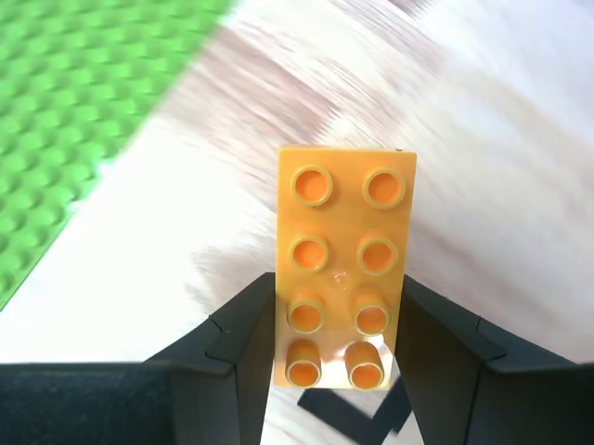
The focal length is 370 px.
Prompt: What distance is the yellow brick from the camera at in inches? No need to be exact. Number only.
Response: 4

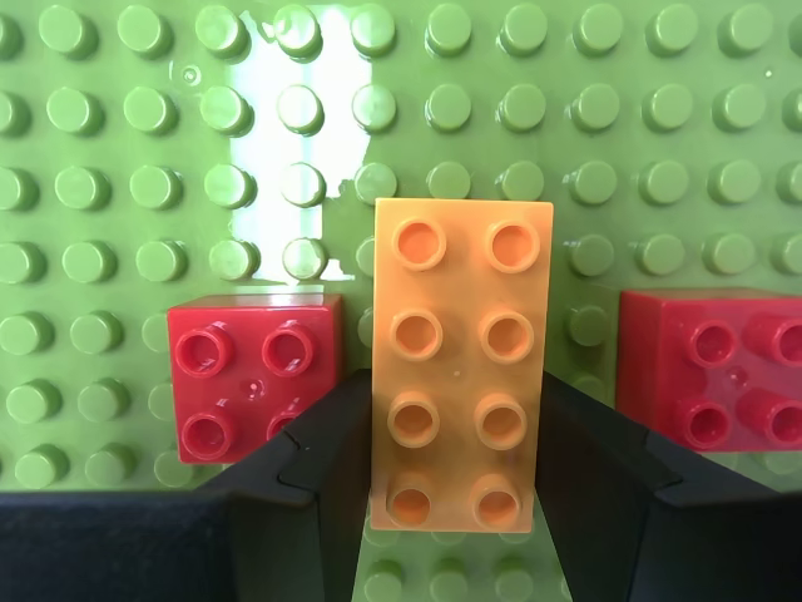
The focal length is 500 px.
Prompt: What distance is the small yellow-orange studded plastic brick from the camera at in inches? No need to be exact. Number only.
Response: 4

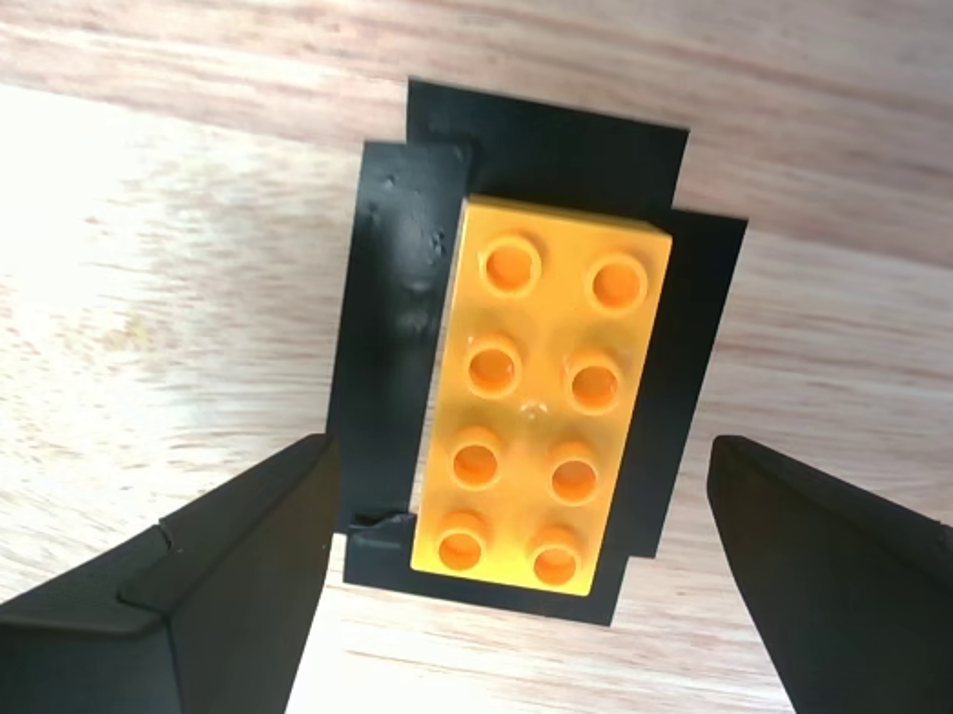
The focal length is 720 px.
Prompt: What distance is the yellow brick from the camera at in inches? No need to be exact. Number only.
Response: 5

